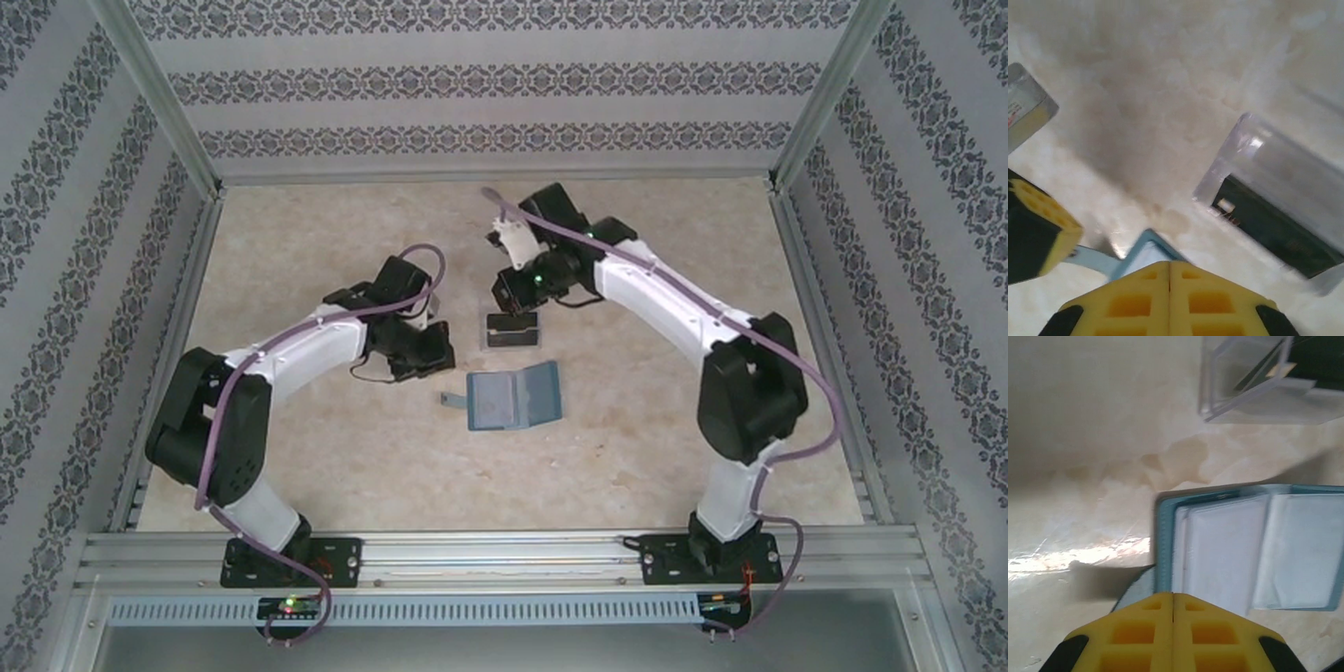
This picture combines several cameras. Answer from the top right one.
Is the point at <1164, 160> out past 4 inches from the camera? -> yes
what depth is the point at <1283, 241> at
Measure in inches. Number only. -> 7.0
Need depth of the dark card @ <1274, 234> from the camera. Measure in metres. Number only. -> 0.181
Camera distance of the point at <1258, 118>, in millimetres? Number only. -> 230
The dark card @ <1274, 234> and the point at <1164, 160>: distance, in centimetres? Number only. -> 11.6
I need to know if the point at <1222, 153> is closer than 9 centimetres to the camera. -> no
